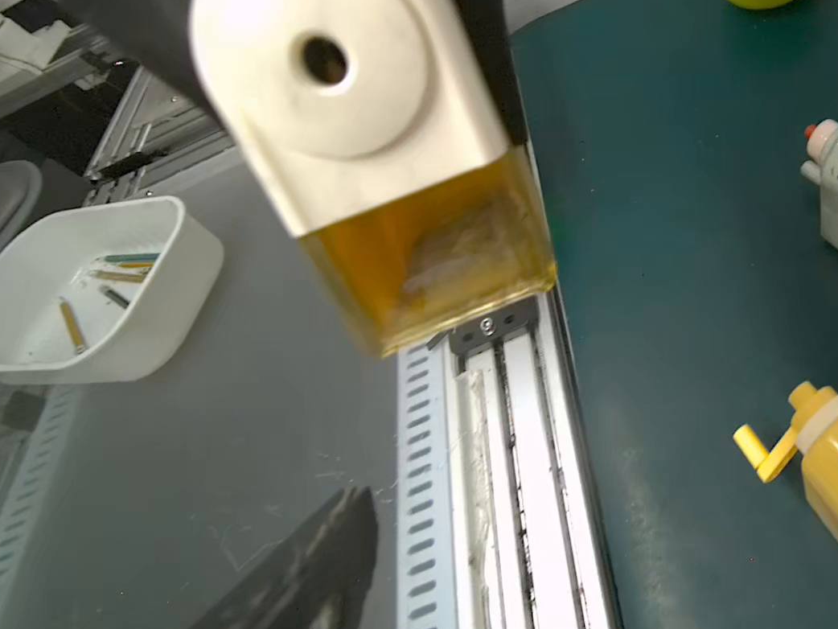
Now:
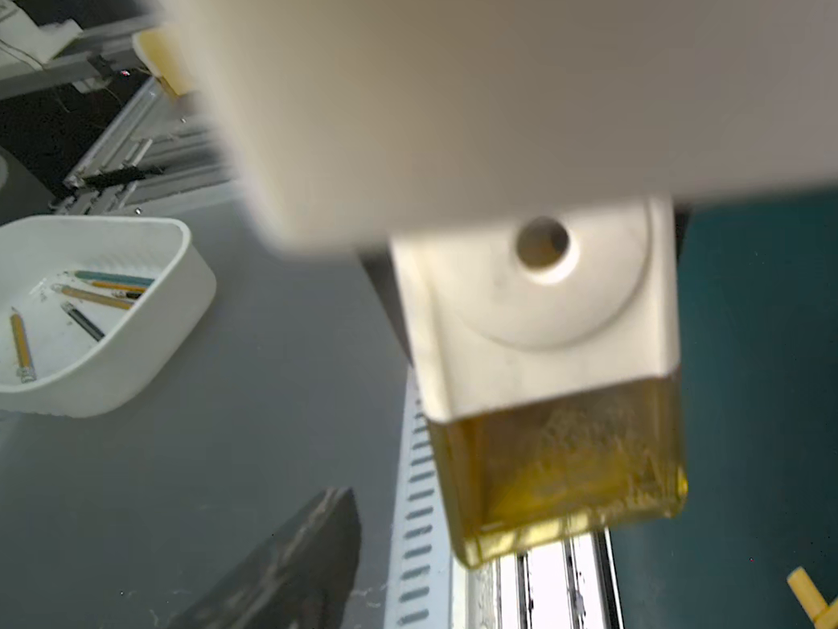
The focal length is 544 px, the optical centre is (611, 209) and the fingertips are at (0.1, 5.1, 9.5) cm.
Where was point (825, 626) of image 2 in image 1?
[766, 472]
